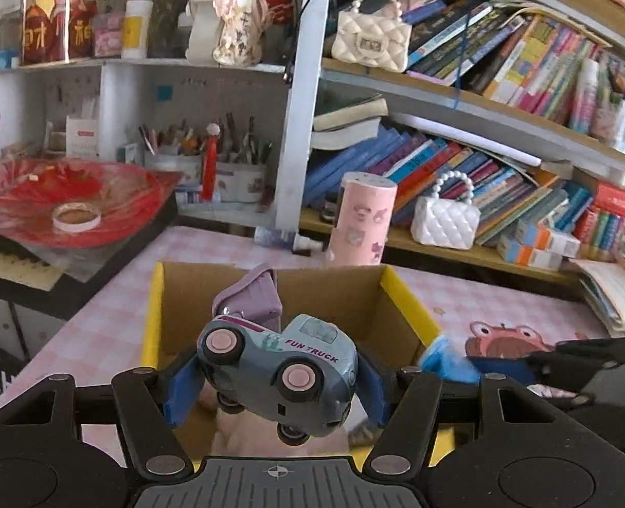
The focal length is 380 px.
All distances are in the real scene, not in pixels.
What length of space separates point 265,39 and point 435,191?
420 millimetres

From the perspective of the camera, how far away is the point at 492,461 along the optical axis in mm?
57

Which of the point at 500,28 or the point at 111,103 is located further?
the point at 111,103

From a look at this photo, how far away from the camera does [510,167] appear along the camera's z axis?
69.3 cm

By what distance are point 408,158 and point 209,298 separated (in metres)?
0.50

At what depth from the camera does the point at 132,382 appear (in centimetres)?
8.7

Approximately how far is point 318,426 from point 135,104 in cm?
89.1

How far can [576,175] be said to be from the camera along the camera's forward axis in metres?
0.79

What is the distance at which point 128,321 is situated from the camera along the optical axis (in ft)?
1.40

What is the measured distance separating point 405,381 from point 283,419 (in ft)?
0.14

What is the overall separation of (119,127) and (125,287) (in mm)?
458

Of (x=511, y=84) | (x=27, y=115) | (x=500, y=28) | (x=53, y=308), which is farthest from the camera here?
(x=27, y=115)

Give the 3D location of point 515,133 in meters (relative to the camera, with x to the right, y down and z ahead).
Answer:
(0.463, -0.270, 0.754)

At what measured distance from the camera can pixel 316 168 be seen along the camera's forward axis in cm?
72.5

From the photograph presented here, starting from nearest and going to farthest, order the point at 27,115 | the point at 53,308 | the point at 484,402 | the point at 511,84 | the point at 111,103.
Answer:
1. the point at 484,402
2. the point at 53,308
3. the point at 511,84
4. the point at 111,103
5. the point at 27,115

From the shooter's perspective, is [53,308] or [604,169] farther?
[604,169]

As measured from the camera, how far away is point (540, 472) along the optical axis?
0.05 metres

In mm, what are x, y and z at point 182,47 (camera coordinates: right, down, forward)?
(-255, -424, 669)

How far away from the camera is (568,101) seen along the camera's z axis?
61.2 cm

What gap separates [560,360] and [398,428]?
160 mm

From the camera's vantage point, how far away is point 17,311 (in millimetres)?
923

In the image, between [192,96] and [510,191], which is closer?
[510,191]

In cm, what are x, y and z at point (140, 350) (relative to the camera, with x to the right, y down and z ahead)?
(-18.9, 10.7, 38.5)
